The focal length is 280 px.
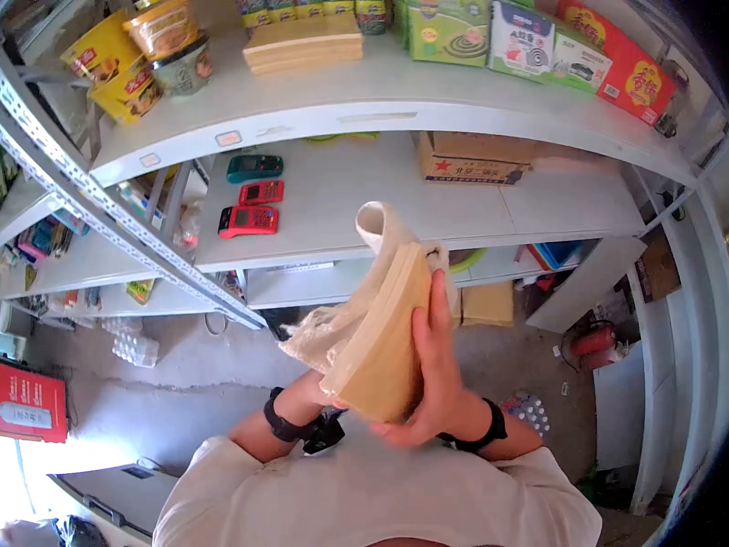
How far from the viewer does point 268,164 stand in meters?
0.742

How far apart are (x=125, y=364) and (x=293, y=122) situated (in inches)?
68.89

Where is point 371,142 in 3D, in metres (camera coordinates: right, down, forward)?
(0.030, -0.413, 0.820)

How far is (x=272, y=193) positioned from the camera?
723 millimetres

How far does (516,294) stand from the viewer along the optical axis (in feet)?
4.895

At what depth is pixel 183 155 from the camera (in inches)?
12.31

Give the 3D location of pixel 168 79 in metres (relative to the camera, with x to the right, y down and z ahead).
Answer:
(-0.294, -0.305, 0.273)

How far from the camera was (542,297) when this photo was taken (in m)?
1.437

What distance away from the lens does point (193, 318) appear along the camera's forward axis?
1.402 meters

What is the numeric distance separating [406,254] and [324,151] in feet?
2.296

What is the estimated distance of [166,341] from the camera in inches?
51.58

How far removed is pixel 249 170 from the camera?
2.393ft

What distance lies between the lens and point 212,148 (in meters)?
0.318

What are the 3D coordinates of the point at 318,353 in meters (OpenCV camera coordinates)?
(-0.038, 0.068, 0.227)

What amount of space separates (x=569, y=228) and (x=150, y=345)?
2050mm
